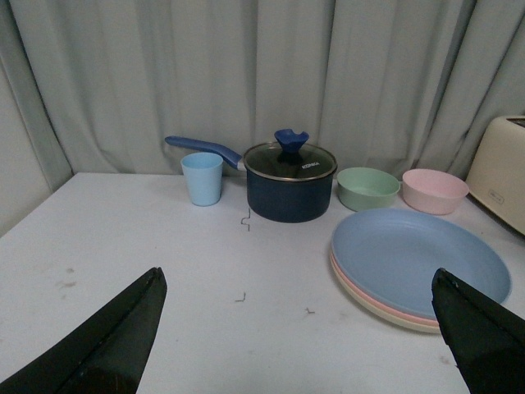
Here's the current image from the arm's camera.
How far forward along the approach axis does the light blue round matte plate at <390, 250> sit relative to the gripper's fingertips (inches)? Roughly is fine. 13 in
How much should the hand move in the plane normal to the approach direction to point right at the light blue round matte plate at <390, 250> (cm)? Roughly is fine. right: 19 cm, down: 25 cm
